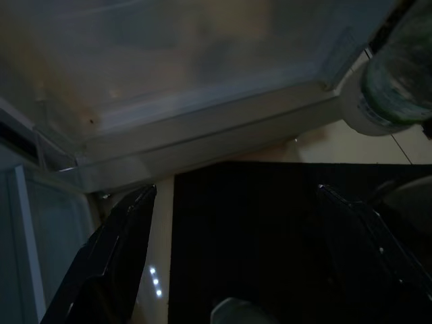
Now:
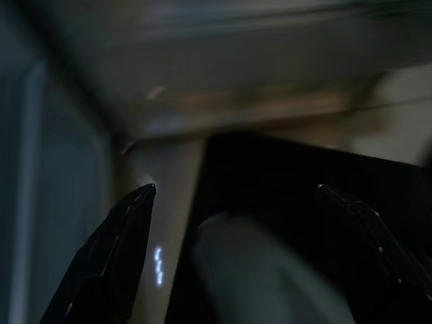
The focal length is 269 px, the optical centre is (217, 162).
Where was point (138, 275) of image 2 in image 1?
on the gripper
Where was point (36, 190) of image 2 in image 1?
[49, 248]
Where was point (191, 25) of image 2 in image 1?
[148, 109]
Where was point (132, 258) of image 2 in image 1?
on the gripper
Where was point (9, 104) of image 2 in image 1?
[17, 188]
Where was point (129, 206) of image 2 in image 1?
on the gripper
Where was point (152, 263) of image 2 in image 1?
[148, 276]
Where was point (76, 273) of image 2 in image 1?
on the gripper
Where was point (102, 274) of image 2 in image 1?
on the gripper
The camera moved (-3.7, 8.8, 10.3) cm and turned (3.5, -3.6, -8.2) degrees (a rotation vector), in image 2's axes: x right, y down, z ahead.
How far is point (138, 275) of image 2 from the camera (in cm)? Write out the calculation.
In image 1: it moves with the camera, so can't triangulate
Depth by eye: about 8.7 cm
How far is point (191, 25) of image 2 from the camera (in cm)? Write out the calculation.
In image 1: (148, 109)
Lens distortion: small
Corrected for the turn = (148, 109) rotated by (-3.5, 3.6, 8.2) degrees = (173, 119)
Shift in y = 119 - 25 = 94 px
Pixels from centre = 119 - 162 = -43 px
Depth = (focal length * move down - pixels from centre * move ahead) / shift = (269 * 8.8 - (-43) * 10.3) / 94 = (2367.2 - (-442.9)) / 94 = 2810.1 / 94 = 29.9 cm
